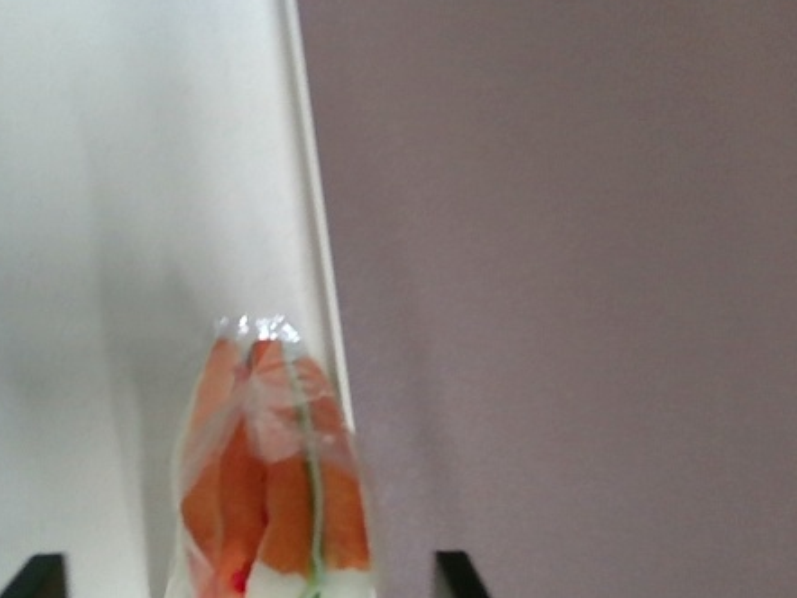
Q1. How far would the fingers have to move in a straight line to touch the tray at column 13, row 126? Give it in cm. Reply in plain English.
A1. Looks like 18.7 centimeters.

